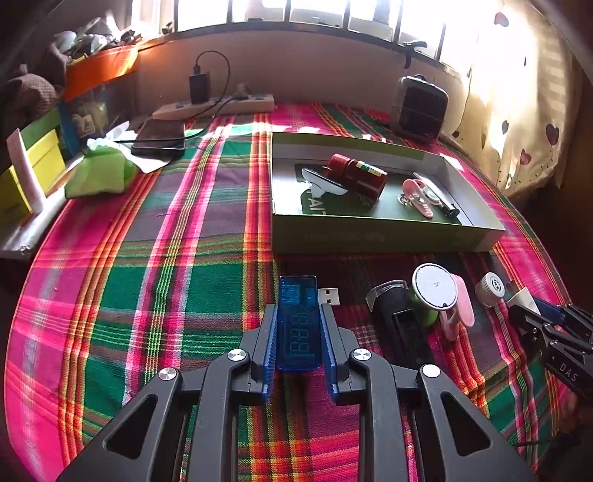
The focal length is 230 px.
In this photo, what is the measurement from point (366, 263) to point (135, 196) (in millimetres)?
241

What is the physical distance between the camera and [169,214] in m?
0.183

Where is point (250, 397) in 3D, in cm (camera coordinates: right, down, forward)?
(-1.5, 4.8, 6.4)

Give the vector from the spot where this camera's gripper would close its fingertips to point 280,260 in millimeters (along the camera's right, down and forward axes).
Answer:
(-10, -29, 30)

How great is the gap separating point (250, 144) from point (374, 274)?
9.13 inches

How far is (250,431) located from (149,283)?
11.8cm

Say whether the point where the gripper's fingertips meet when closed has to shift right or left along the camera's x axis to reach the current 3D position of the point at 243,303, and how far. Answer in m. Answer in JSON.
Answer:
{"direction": "left", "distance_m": 0.033}

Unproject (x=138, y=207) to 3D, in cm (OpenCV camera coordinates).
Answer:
(-15.9, -4.5, 18.8)

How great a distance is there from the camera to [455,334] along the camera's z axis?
12.5 cm

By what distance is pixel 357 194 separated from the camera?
21.9 centimetres

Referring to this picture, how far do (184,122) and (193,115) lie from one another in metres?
0.024

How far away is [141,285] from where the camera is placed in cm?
13.6

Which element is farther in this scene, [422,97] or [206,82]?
[206,82]

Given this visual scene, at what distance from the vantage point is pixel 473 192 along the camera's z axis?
0.211 metres

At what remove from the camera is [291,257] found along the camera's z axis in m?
0.163

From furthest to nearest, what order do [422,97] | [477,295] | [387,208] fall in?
[422,97] → [387,208] → [477,295]

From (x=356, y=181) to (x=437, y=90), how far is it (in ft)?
1.156

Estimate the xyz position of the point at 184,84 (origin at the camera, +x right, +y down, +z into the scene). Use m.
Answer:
(-0.283, -0.423, 0.411)

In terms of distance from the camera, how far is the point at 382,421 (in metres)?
0.046

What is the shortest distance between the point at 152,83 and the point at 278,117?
0.393 meters

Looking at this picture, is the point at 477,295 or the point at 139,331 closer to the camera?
the point at 139,331

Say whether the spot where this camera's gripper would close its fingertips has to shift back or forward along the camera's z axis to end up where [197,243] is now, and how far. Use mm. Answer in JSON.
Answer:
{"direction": "forward", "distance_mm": 35}

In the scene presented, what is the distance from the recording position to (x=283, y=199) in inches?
8.01

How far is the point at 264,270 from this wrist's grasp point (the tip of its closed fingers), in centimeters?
3.9

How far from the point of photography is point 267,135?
30.0 cm

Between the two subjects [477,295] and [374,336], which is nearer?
[374,336]

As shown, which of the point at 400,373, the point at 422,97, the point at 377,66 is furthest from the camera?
the point at 377,66
